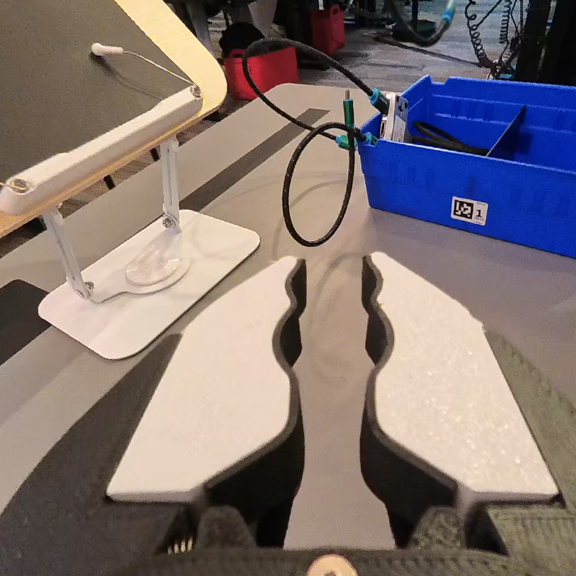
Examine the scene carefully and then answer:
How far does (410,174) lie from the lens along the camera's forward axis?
46.9 cm

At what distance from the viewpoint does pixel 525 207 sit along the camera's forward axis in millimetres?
408

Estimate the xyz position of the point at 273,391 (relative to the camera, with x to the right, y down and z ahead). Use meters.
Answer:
(-0.002, 0.020, 0.080)

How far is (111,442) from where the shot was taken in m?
0.073

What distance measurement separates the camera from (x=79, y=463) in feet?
0.231

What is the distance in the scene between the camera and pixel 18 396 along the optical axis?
421 millimetres

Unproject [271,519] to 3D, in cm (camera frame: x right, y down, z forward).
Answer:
(-0.8, 16.1, 29.2)

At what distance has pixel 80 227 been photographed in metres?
0.633

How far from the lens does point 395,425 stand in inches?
2.77

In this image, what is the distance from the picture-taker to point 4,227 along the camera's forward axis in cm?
33.3

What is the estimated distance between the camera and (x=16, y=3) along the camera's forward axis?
394 millimetres

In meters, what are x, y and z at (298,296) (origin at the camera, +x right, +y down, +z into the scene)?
(0.005, 0.003, 0.122)
